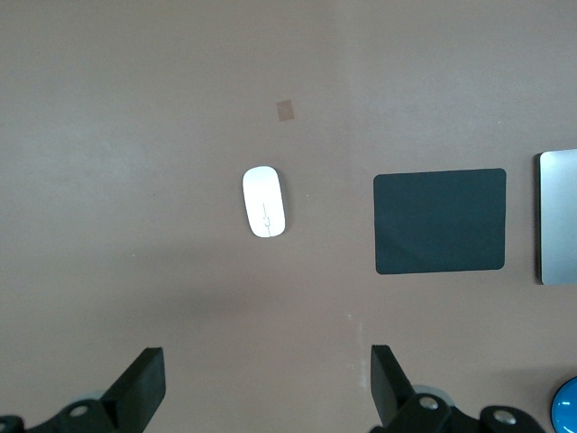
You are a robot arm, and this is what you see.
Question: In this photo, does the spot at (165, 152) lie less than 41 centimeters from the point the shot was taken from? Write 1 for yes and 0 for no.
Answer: 0

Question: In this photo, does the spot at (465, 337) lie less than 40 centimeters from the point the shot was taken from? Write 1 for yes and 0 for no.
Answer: 0

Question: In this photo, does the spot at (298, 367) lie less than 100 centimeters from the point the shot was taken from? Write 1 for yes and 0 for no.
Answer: 1

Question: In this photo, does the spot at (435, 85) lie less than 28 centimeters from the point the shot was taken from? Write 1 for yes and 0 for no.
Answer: 0

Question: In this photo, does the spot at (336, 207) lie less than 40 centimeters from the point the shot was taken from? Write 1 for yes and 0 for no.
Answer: 0

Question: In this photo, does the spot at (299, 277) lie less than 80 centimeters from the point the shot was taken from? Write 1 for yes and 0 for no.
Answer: 1

